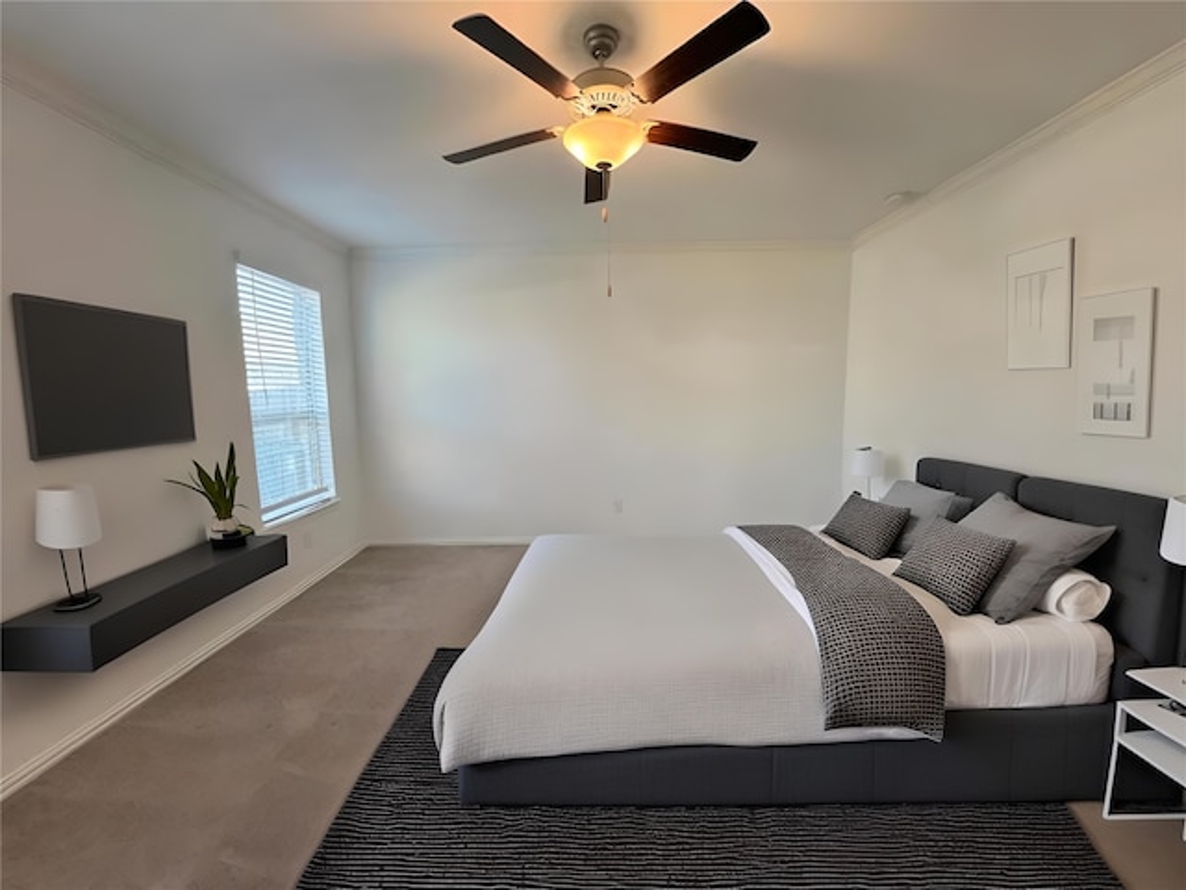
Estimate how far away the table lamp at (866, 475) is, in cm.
383.6
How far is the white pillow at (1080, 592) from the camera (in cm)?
200.6
